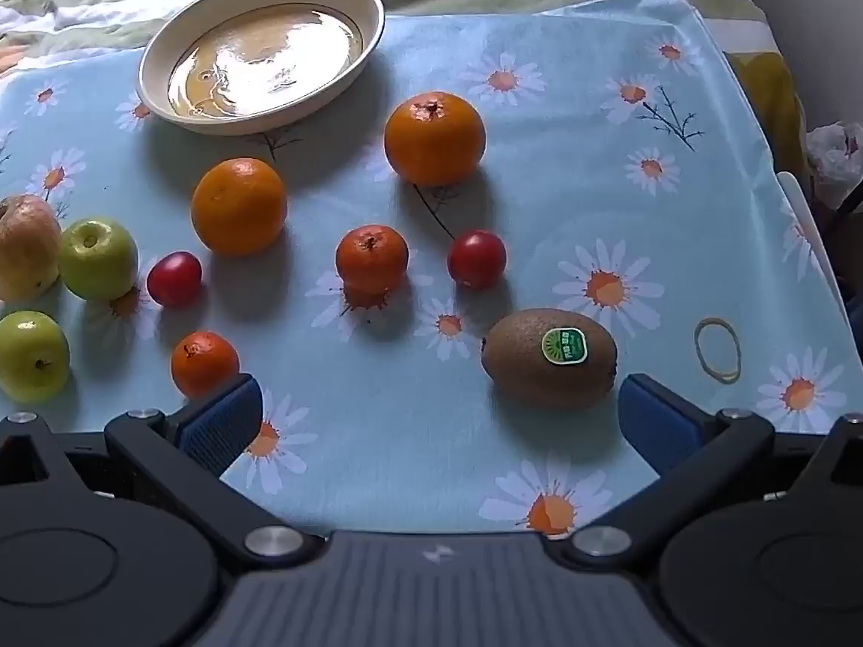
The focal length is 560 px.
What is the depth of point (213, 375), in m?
0.26
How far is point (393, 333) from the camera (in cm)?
30.0
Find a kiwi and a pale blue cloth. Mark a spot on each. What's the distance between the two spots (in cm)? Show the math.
Kiwi: pixel (550, 366), depth ≈ 25.0 cm
Pale blue cloth: pixel (650, 224), depth ≈ 33.3 cm
Difference across the image ≈ 10.8 cm
Depth difference = 33.3 - 25.0 = 8.3 cm
Straight-line distance = √(difference across the image² + depth difference²) = √(10.8² + 8.3²) = 13.6 cm
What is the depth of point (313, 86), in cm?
40.0
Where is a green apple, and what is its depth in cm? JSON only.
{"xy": [26, 346], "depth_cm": 24.9}
